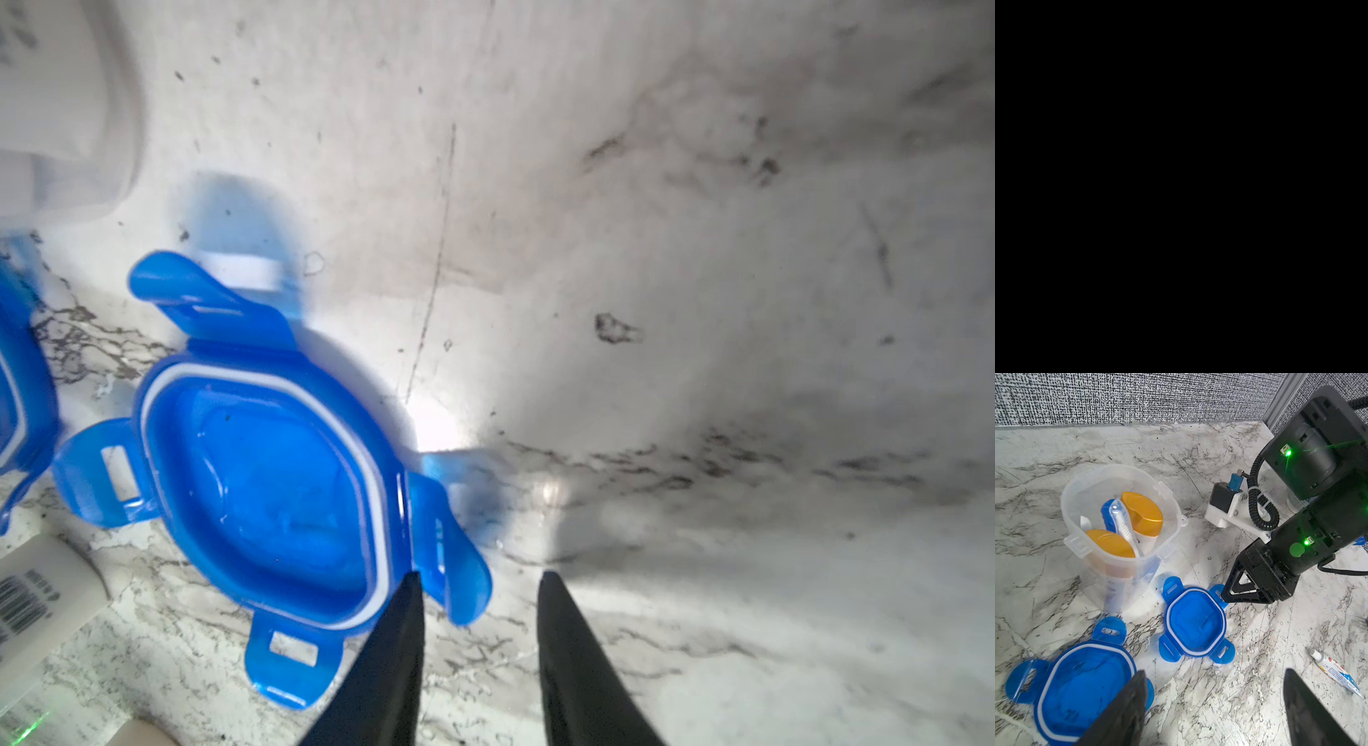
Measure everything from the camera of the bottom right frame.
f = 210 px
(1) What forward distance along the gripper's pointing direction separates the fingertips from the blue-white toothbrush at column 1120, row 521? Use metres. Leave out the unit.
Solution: 0.091
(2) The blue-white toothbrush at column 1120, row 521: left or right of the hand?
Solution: left
